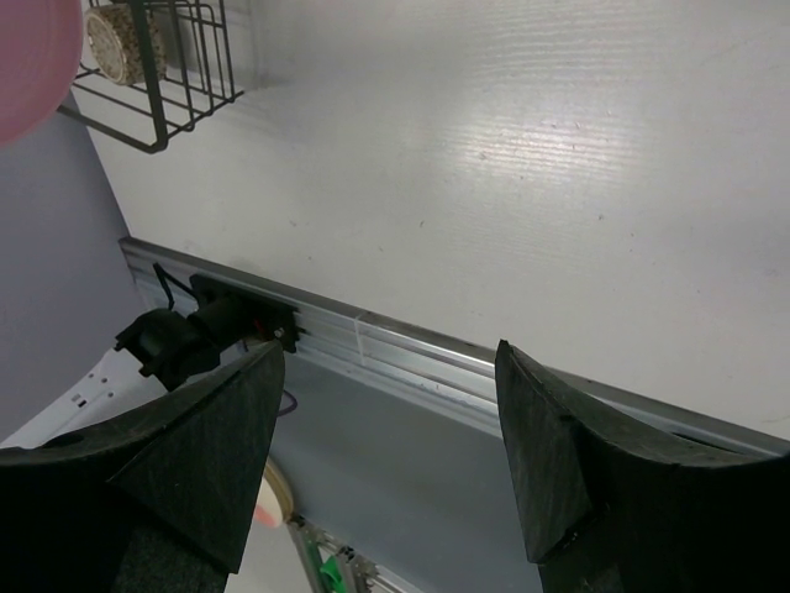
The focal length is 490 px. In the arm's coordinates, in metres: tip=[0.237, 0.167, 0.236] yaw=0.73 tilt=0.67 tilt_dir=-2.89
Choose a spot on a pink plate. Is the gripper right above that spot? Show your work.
Pink plate: at (40, 30)
Spot straight below the gripper: (607, 160)
Error right in the image ≈ -0.360 m
Error up in the image ≈ 0.067 m
Image right, in the arm's axes = (cos(yaw), sin(yaw)) = (cos(0.73), sin(0.73)) = (0.745, 0.667)
Image up, in the arm's axes = (-sin(yaw), cos(yaw)) = (-0.667, 0.745)
Move = error right × image right + error up × image up = -0.360 × (0.745, 0.667) + 0.067 × (-0.667, 0.745) = (-0.313, -0.190) m
Target = tip + move = (0.237, 0.167) + (-0.313, -0.190) = (-0.076, -0.023) m
Distance to move = √((-0.313)² + (-0.190)²) = 0.366 m
Lined up (within 0.02 m)? 0.366 ≥ 0.02, so no
